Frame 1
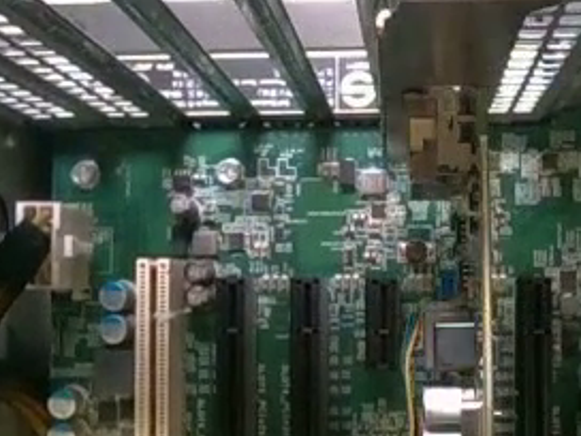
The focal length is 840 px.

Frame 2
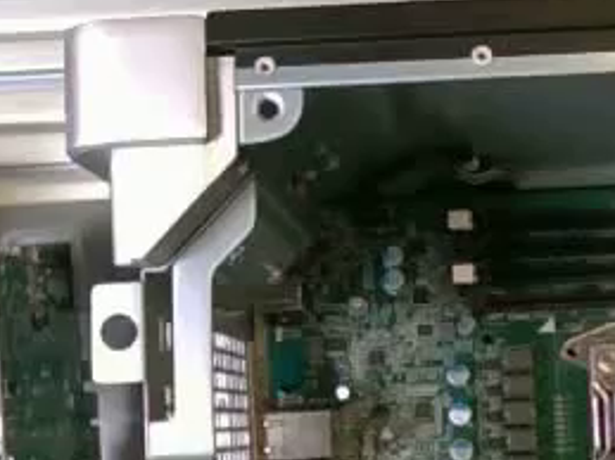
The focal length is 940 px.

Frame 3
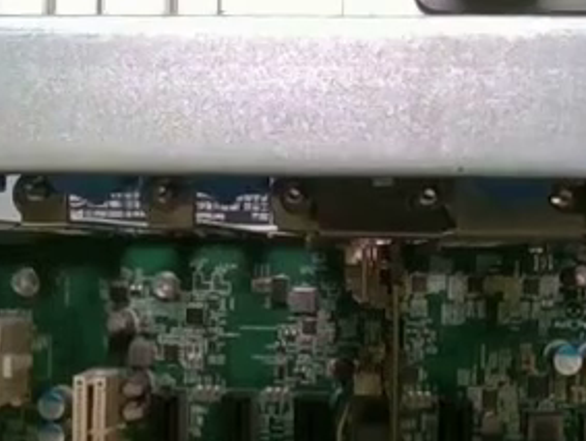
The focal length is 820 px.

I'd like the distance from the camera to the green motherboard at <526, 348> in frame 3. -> approximately 22.9 cm
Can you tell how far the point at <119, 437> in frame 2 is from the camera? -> approximately 38.7 cm
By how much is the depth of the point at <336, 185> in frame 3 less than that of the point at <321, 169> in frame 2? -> 18.4 cm
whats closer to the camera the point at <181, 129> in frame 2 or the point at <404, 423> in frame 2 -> the point at <181, 129> in frame 2
